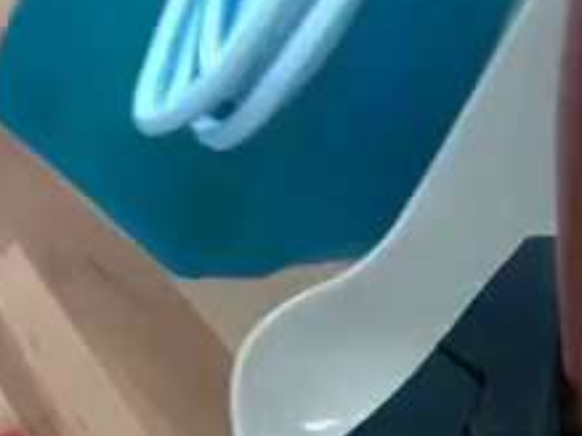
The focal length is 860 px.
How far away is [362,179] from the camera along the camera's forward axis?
22.8cm

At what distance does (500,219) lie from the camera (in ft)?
0.646

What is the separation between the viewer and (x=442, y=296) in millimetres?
197

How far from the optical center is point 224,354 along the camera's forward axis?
0.969 ft

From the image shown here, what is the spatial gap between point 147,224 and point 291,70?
0.234 ft

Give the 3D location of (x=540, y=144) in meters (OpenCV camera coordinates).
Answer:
(0.057, -0.016, 0.191)

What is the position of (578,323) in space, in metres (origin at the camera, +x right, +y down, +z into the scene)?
(0.024, 0.009, 0.071)

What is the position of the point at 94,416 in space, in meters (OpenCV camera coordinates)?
(-0.064, 0.068, 0.336)

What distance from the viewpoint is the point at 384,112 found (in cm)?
21.9

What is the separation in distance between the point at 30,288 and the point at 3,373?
0.034 m

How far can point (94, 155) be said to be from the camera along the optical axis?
0.256 m

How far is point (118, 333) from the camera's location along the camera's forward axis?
333 millimetres

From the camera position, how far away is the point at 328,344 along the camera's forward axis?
186 mm

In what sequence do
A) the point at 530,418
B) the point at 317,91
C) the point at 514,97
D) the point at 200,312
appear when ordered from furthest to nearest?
the point at 200,312, the point at 317,91, the point at 514,97, the point at 530,418

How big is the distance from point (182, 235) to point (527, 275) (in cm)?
14.4

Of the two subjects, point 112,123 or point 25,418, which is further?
point 25,418

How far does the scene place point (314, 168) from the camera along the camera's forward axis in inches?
8.36

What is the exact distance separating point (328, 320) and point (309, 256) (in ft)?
0.153

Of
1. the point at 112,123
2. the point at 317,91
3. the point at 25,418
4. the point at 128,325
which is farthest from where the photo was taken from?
the point at 25,418

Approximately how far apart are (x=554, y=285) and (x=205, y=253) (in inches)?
5.49

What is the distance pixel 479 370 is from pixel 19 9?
23.7 centimetres

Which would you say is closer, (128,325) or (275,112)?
(275,112)

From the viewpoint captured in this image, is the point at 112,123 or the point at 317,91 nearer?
the point at 317,91
